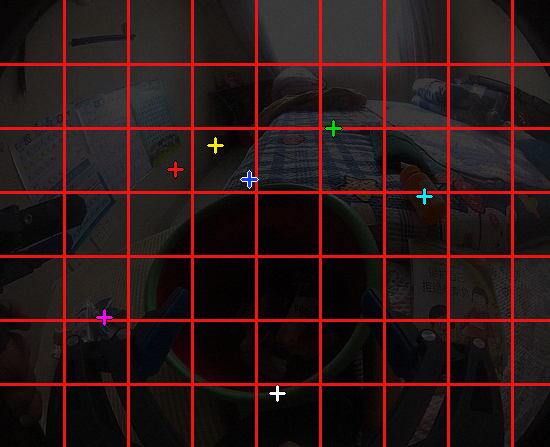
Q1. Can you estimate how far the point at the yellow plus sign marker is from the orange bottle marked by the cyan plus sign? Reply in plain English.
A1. That's roughly 2.092 m.

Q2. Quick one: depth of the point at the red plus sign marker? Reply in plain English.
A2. About 1.385 m.

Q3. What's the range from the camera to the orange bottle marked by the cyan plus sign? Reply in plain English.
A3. The depth is 0.296 m.

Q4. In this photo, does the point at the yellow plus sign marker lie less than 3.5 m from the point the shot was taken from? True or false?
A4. true

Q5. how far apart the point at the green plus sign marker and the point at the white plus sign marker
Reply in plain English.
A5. roughly 0.832 m

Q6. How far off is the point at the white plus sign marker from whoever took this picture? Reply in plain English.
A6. I'd estimate 0.128 m.

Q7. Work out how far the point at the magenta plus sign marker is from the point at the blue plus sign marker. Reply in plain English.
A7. Straight line: 0.406 m.

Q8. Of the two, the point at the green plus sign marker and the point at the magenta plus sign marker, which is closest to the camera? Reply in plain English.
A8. The point at the magenta plus sign marker is closer to the camera.

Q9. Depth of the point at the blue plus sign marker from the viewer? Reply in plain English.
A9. Maybe 0.455 m.

